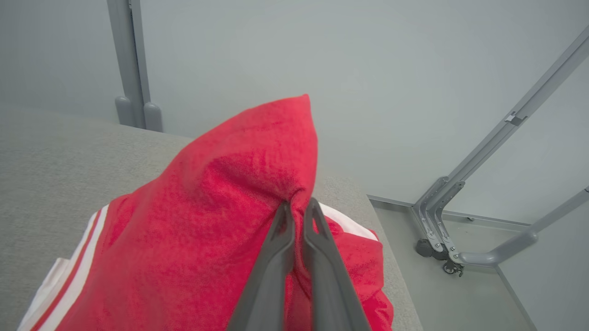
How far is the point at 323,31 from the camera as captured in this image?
49.5 cm

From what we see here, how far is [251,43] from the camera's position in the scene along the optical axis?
1.667 feet

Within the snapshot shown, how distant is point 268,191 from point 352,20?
1.758 ft

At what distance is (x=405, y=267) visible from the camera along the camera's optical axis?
29.02 inches

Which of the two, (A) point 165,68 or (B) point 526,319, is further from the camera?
(B) point 526,319

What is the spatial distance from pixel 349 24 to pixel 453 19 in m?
0.229

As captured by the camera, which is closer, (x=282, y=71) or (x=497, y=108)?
(x=282, y=71)

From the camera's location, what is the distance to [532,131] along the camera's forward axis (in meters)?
0.657

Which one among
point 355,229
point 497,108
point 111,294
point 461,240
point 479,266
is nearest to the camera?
point 111,294

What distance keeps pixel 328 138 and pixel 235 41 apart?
1.136 ft

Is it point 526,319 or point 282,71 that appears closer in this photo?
point 282,71

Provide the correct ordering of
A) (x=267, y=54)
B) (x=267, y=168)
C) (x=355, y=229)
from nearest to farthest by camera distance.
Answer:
(x=267, y=168), (x=355, y=229), (x=267, y=54)

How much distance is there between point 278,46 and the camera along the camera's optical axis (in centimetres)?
51.4

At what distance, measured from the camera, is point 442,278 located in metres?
0.748

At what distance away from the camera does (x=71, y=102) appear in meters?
0.584

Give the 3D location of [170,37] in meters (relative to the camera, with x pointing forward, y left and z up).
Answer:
(0.495, 0.273, 0.325)

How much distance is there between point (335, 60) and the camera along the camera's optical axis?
0.536 metres

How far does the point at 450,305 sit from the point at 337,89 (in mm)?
729

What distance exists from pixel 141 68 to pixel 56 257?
529 mm

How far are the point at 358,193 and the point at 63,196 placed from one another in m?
0.378

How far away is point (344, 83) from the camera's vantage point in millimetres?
574

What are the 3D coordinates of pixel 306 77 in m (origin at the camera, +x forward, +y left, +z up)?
(0.563, -0.033, 0.263)

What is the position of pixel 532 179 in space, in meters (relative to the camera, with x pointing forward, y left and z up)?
(0.798, -0.883, 0.013)
